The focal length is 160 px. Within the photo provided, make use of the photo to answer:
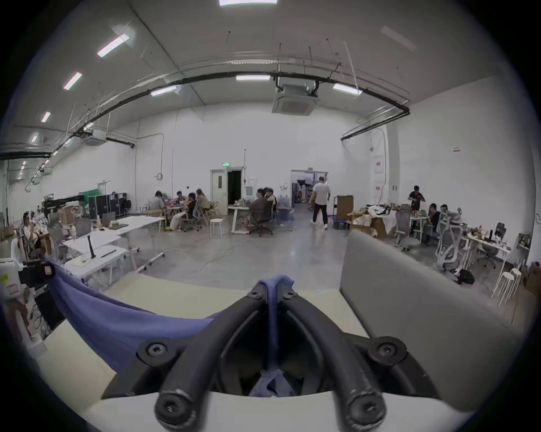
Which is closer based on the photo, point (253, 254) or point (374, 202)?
point (253, 254)

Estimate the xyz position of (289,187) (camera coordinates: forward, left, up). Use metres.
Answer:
(6.821, -0.822, 1.257)

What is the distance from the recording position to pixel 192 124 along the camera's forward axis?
604.4 cm

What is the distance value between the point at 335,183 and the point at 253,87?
5466mm

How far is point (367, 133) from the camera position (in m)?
6.393

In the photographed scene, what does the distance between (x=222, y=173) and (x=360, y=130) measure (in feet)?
19.498

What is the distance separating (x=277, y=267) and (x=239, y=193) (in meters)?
4.917

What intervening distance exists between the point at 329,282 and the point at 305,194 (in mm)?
5342

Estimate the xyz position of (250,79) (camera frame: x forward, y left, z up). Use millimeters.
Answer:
(4126, 678, 4681)

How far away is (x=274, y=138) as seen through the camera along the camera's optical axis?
6440 mm

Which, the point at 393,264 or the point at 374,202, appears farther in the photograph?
the point at 374,202

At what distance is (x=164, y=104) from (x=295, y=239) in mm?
7953

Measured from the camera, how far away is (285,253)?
3162 millimetres

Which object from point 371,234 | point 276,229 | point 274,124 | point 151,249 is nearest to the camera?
point 151,249

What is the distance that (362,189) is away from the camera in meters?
6.966

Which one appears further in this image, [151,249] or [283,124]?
[283,124]

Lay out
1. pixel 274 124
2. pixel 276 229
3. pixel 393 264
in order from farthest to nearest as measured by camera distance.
pixel 274 124, pixel 276 229, pixel 393 264

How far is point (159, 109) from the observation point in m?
5.340

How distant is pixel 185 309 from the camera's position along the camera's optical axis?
2.832ft

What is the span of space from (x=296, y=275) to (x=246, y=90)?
6748mm

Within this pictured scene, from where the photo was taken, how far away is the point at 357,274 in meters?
0.896

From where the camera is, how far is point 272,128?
635.0 cm

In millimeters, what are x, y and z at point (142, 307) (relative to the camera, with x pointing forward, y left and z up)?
(756, 895, -638)
